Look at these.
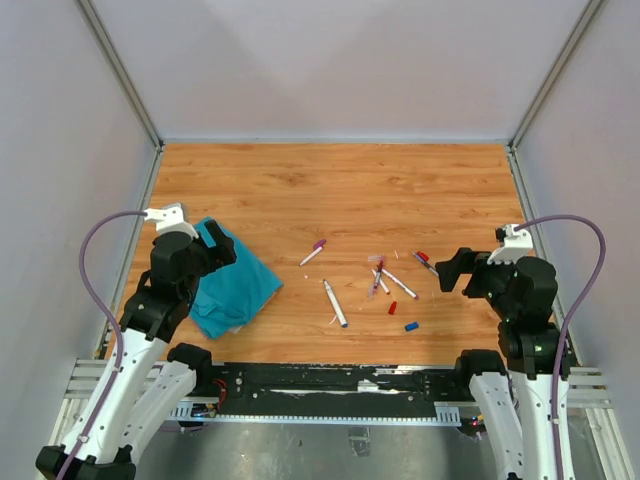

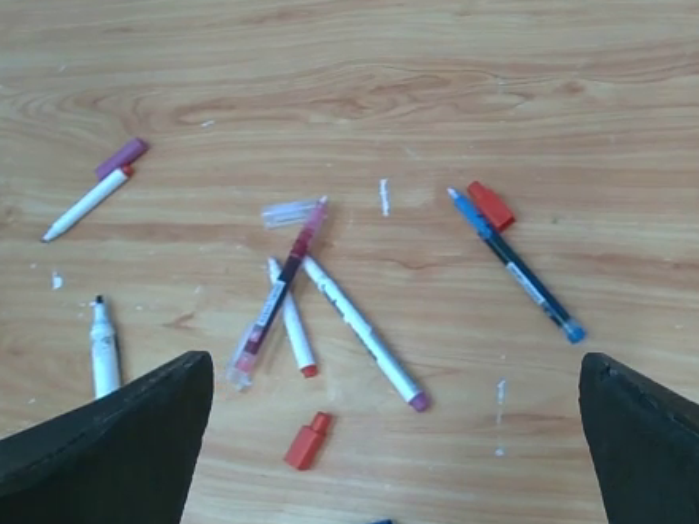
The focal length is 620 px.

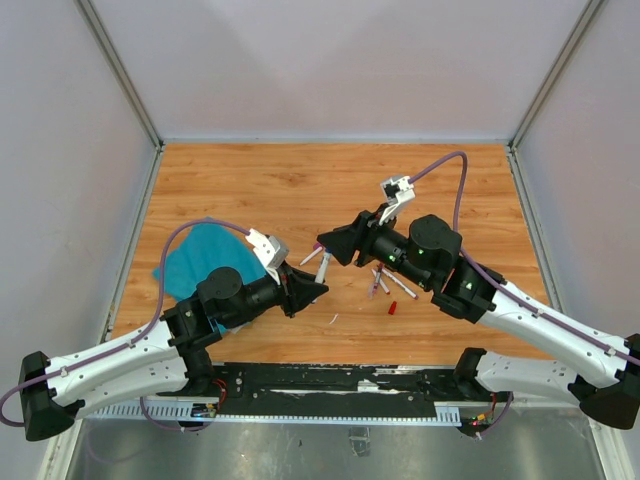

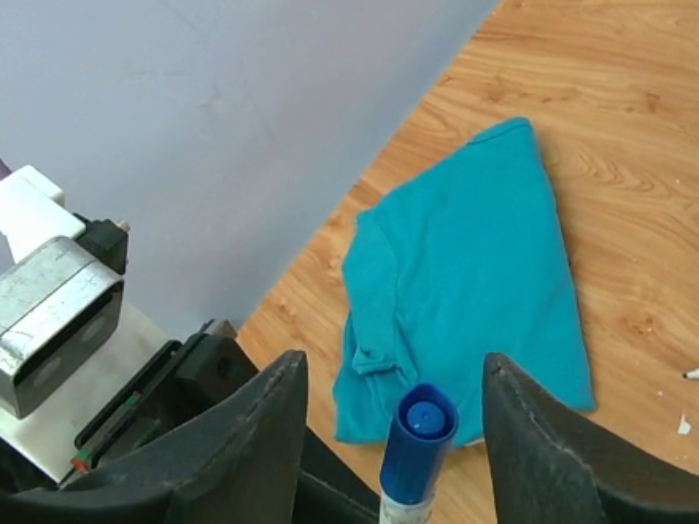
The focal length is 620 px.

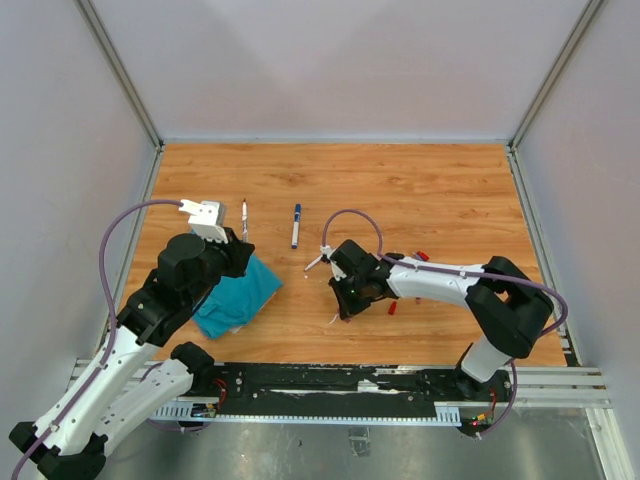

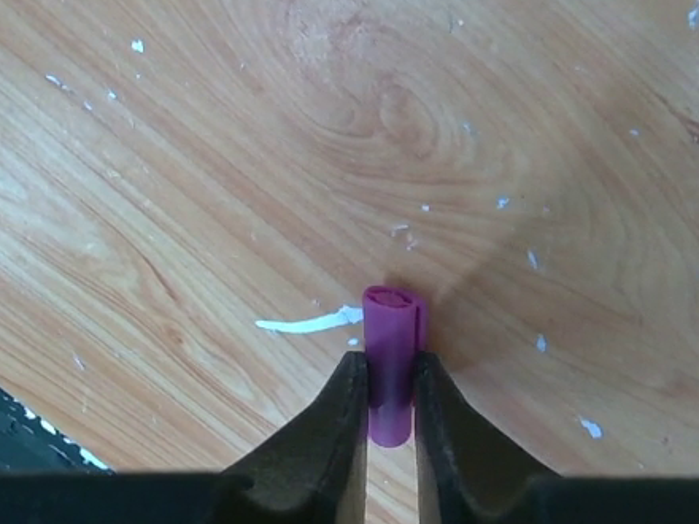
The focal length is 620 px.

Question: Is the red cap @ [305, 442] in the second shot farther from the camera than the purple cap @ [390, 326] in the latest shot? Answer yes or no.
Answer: yes

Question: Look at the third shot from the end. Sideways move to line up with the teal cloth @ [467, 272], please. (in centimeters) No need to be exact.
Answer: right by 7 centimetres

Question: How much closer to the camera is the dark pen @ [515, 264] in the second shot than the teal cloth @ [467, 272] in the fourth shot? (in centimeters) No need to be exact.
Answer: 20 centimetres

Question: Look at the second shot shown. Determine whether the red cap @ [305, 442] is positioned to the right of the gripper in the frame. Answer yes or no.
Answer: no

